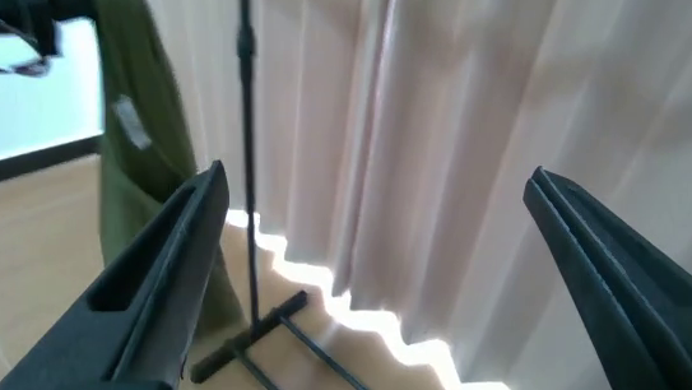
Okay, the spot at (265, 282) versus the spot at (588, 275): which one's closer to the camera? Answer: The spot at (265, 282) and the spot at (588, 275) differ in depth, and the closer of them is the spot at (588, 275).
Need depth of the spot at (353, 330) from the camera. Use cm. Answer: The distance from the camera to the spot at (353, 330) is 99.6 cm.
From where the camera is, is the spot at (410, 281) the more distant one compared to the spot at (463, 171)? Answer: Yep.
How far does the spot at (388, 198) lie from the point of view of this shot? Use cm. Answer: The camera sees the spot at (388, 198) at a depth of 90.4 cm.
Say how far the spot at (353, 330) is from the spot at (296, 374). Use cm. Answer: Going straight from the spot at (353, 330) to the spot at (296, 374) covers 17.0 cm.
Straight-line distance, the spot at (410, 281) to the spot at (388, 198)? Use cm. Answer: The straight-line distance between the spot at (410, 281) and the spot at (388, 198) is 21.2 cm.
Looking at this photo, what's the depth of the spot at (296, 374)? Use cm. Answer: Along the camera's viewing axis, the spot at (296, 374) is 90.6 cm out.
